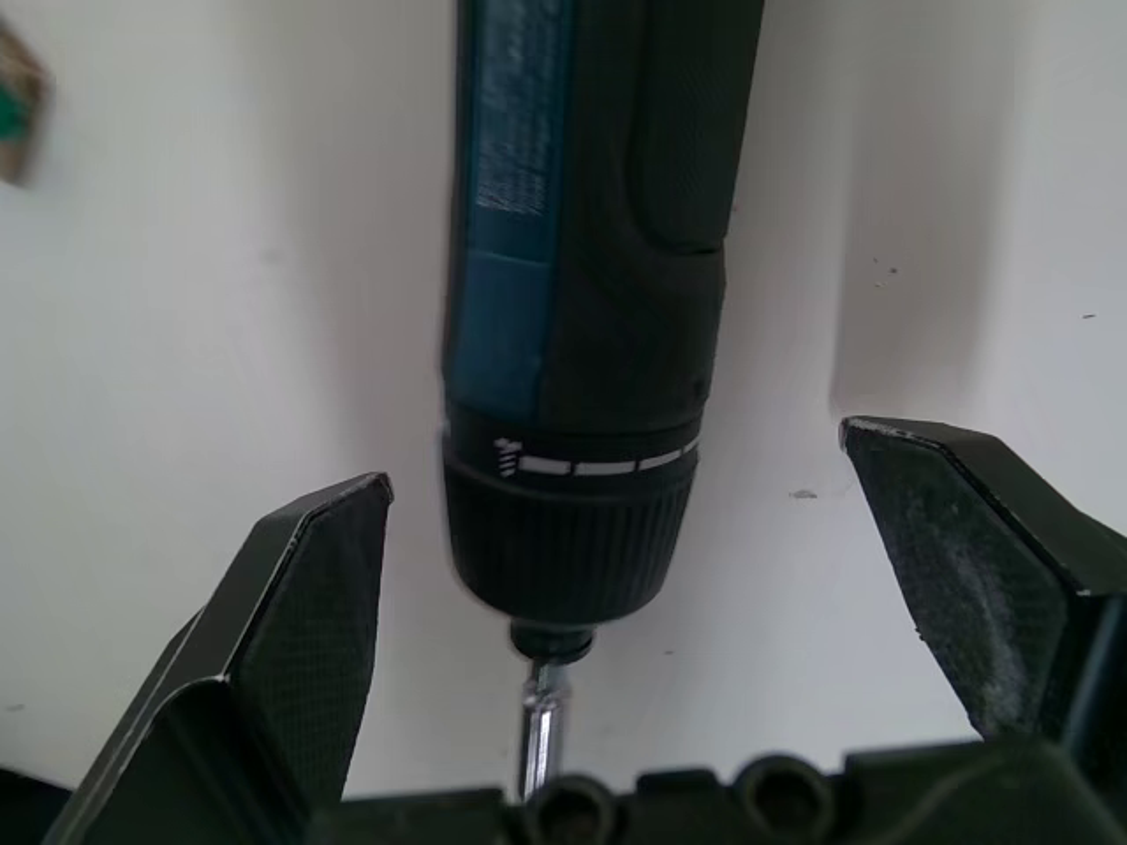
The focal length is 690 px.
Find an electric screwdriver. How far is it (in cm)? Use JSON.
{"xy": [592, 337], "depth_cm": 8.4}
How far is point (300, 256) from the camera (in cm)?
12.5
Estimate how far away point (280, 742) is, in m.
0.065
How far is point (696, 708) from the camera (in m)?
0.125
